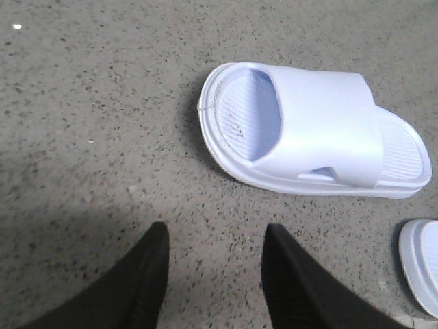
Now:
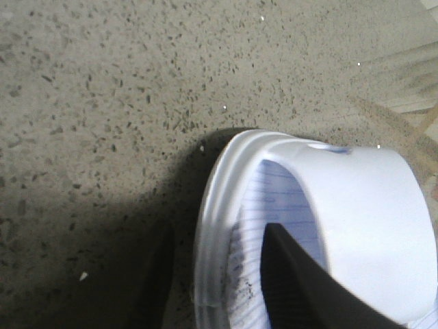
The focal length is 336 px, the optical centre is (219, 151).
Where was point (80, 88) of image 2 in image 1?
[152, 33]
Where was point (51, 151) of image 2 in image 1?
[139, 54]
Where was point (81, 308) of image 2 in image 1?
on the gripper
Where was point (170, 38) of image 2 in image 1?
[198, 19]
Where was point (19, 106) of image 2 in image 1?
[127, 35]
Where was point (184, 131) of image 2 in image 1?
[206, 61]
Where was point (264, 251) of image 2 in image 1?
on the gripper
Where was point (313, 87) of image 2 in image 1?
[311, 57]
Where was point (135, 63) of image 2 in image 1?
[179, 27]
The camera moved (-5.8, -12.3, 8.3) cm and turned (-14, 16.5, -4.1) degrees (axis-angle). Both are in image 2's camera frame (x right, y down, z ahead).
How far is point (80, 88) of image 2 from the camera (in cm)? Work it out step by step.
Same point in image 1: (152, 33)
Lens distortion: small
Without the rotation = (152, 33) rotated by (14, -16.5, 4.1) degrees = (38, -102)
Disparity in y = -102 − 88 = -190 px
Pixels from centre = -102 − 151 = -253 px
Depth = (focal length × move down − pixels from centre × move ahead) ÷ disparity = (336 × (-12.3) − (-253) × 8.3) ÷ (-190) = (-4132.8 − (-2099.9)) ÷ (-190) = -2032.9 ÷ (-190) = 10.7 cm
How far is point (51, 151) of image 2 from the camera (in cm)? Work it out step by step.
Same point in image 1: (139, 54)
Lens distortion: small
Without the rotation = (139, 54) rotated by (14, -16.5, 4.1) degrees = (20, -76)
Disparity in y = -76 − 151 = -227 px
Pixels from centre = -76 − 151 = -227 px
Depth = (focal length × move down − pixels from centre × move ahead) ÷ disparity = (336 × (-12.3) − (-227) × 8.3) ÷ (-227) = (-4132.8 − (-1884.1)) ÷ (-227) = -2248.7 ÷ (-227) = 9.9 cm
